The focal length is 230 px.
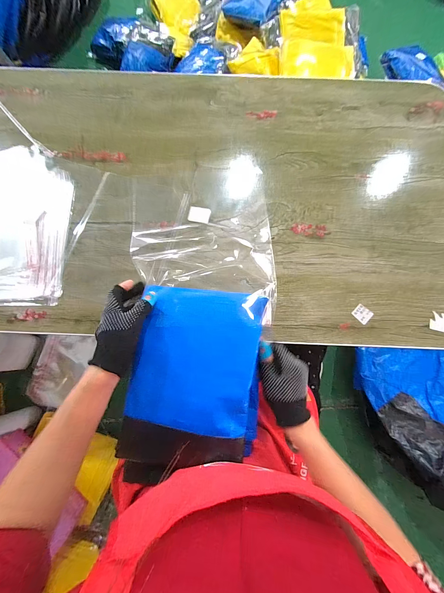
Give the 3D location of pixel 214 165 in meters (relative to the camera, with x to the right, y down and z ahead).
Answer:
(-0.015, -0.271, 0.487)

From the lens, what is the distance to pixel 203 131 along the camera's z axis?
0.501 metres

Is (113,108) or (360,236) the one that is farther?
(113,108)

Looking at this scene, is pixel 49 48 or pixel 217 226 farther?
pixel 49 48

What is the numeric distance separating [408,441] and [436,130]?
801 millimetres

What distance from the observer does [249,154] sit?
0.493 metres

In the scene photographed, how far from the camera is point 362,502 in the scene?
304mm

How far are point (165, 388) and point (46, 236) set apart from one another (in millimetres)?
376

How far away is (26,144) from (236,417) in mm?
680

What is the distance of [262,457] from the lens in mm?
368

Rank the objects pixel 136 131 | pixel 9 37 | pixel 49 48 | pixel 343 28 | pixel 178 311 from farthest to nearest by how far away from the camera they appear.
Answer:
pixel 49 48
pixel 9 37
pixel 343 28
pixel 136 131
pixel 178 311

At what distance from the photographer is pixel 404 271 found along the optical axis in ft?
1.434

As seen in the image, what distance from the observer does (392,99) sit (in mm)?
526

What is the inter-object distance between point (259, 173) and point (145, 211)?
244mm

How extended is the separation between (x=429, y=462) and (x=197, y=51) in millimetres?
1697

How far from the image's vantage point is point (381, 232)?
0.454 metres

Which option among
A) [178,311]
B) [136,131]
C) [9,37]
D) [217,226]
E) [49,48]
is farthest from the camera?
[49,48]

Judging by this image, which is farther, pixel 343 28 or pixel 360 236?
pixel 343 28

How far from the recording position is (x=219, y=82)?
53.0 cm

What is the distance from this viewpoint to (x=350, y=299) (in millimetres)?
426

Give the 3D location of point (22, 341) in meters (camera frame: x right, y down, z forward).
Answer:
(-0.650, 0.146, 0.768)

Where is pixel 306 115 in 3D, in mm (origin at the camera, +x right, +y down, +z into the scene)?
(185, -395, 514)

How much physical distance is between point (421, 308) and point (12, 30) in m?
1.810
